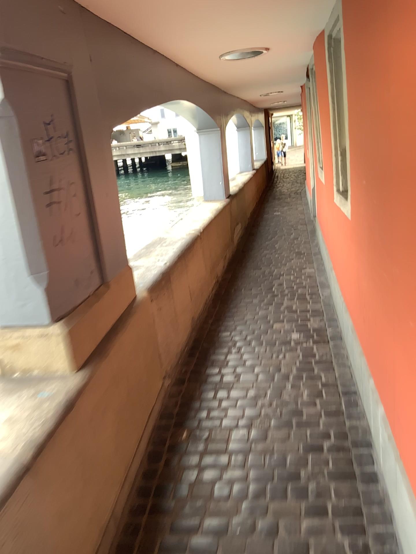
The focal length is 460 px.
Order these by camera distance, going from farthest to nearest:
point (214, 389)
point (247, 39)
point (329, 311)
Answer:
point (329, 311) → point (247, 39) → point (214, 389)

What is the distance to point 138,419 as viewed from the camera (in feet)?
7.56

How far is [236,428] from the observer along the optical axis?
2.39 metres

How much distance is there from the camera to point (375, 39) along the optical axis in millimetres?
1429

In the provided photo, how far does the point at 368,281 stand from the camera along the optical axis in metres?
1.87

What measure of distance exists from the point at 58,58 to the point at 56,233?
0.67 metres

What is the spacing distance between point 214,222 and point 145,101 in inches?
76.1

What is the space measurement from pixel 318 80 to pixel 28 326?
9.36 feet

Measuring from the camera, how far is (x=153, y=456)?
2.24 m

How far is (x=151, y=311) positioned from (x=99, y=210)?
774mm

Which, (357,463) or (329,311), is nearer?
(357,463)

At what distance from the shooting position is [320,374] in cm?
280

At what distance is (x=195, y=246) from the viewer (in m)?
3.89

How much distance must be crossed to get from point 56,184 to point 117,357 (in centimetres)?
80

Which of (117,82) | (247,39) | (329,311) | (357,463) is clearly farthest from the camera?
(329,311)

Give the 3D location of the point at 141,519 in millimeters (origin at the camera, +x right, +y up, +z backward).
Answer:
(-271, -1018, -1890)

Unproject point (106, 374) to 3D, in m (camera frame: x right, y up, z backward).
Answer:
(-0.42, -0.43, -1.92)

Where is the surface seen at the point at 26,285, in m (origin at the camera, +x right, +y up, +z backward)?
(-0.65, -0.05, -1.66)

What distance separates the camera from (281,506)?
6.12ft

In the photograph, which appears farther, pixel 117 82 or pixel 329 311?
pixel 329 311

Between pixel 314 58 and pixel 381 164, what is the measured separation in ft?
7.32

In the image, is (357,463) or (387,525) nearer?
(387,525)

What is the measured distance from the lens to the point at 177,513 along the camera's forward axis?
1899 mm
